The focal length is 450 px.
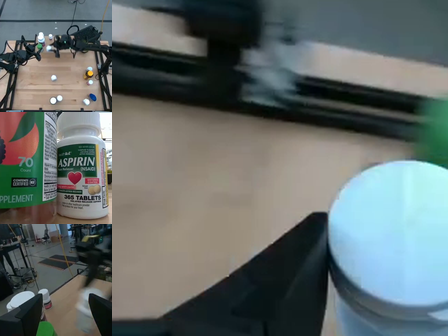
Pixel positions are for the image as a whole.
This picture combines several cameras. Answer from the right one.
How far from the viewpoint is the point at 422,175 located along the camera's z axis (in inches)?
3.95

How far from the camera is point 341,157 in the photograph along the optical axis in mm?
499

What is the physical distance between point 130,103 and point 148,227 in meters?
0.17

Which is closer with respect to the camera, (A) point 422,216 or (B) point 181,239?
(A) point 422,216

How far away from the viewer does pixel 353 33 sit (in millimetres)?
2266

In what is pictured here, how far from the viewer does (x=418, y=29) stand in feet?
7.79

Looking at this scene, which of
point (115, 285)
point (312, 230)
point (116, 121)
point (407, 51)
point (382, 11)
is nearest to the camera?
point (312, 230)

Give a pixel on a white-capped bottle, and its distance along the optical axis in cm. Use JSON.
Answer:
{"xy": [412, 263], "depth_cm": 8.8}

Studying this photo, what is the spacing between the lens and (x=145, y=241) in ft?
1.35

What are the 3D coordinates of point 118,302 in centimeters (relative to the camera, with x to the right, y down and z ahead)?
(-12.1, 10.3, 37.4)

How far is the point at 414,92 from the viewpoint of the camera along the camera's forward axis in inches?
23.15

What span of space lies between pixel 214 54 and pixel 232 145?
99 mm

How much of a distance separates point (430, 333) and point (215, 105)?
18.07 inches

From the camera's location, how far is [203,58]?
0.51 m

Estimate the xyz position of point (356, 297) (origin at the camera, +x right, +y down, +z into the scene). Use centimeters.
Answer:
(1.6, 2.8, 9.4)

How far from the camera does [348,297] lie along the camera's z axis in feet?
0.32

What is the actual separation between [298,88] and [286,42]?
93mm

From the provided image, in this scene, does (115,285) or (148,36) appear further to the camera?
(148,36)
